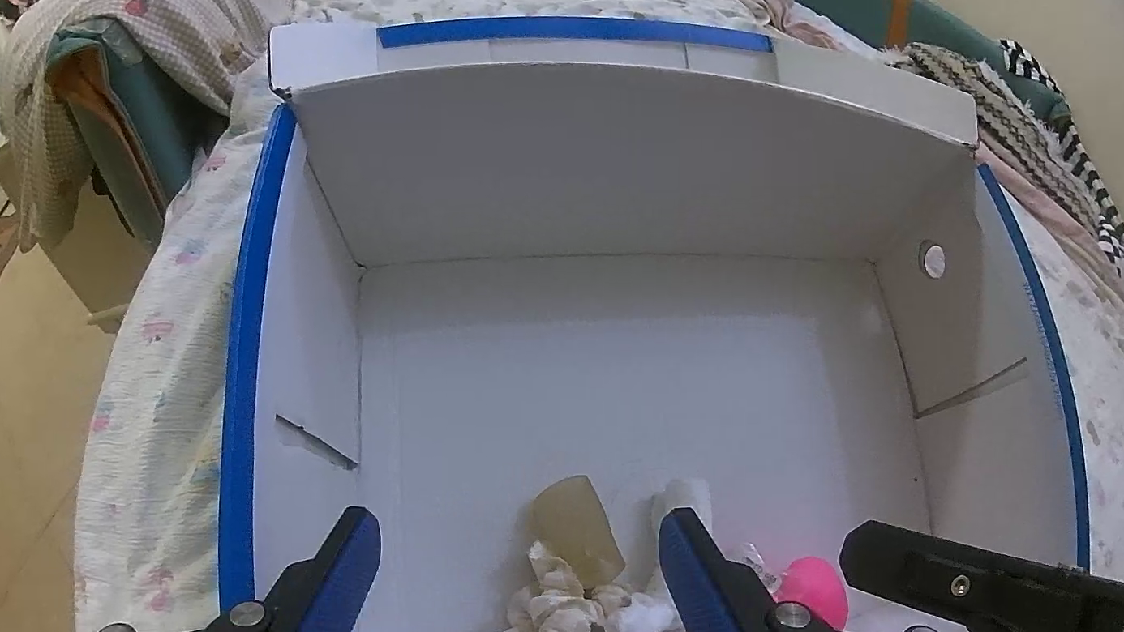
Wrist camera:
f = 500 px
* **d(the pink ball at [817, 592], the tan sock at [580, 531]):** 10.8 cm
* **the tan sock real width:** 2.8 cm
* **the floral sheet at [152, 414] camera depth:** 23.4 cm
